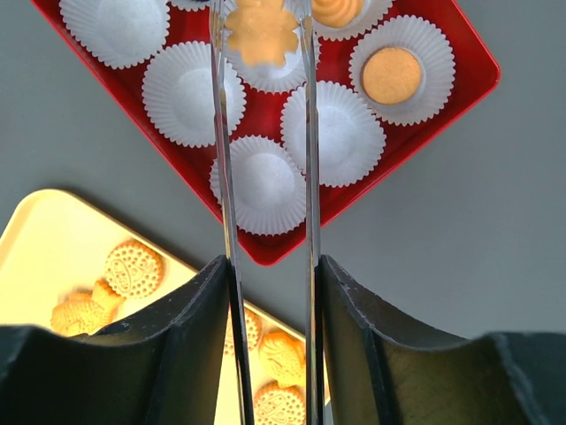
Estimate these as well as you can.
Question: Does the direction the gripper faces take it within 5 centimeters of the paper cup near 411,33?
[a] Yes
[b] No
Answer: b

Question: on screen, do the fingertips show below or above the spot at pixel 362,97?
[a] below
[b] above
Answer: a

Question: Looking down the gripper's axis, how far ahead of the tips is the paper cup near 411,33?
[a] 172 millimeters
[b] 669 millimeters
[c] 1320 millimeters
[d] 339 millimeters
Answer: a

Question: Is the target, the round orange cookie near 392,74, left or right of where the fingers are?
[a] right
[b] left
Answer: a

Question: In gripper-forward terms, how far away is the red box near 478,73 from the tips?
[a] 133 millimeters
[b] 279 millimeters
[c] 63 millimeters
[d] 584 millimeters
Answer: a

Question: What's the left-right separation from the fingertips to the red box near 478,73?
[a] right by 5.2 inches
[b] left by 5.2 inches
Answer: a

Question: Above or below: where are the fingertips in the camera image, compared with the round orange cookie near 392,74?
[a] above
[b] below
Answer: b

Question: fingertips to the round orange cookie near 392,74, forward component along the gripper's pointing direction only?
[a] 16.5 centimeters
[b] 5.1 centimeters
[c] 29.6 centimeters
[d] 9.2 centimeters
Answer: a

